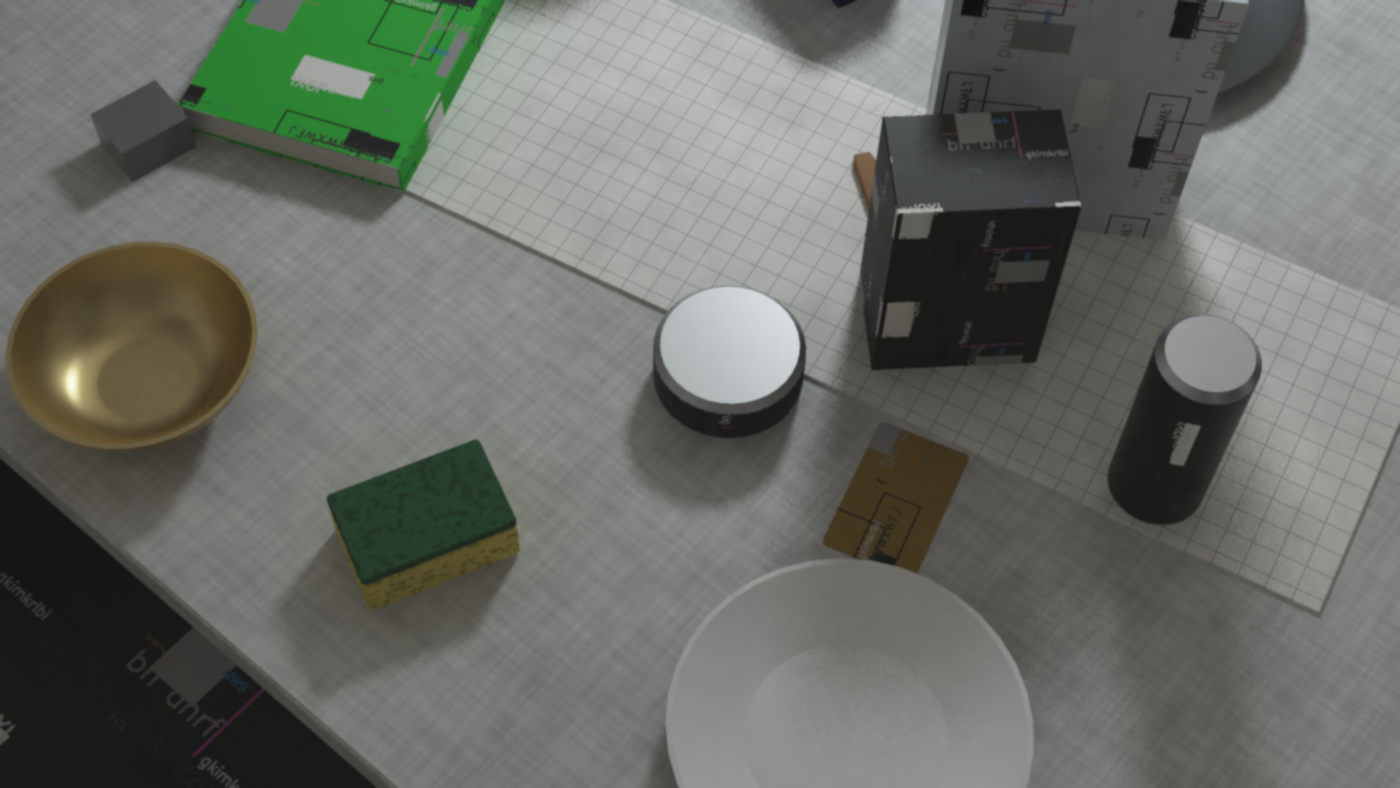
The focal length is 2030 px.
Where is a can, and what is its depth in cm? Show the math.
Location: (1183, 418)
Edges: (1134, 400), (1230, 439)
Size in pixels = sqrt((1230 - 1134)**2 + (439 - 400)**2) = 104 px
Physical size ~ 5.2 cm
Distance = focal length * physical size / size in pixels = 2030 * 5.2 / 104 = 101.5 cm
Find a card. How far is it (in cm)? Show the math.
Location: (896, 499)
Edges: (852, 480), (941, 520)
Size in pixels = sqrt((941 - 852)**2 + (520 - 480)**2) = 98 px
Physical size ~ 5.4 cm
Distance = focal length * physical size / size in pixels = 2030 * 5.4 / 98 = 111.9 cm
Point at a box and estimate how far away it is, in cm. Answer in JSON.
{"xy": [966, 237], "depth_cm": 105.0}
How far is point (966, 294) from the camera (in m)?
1.095
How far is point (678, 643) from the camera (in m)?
1.065
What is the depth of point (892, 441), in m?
1.131
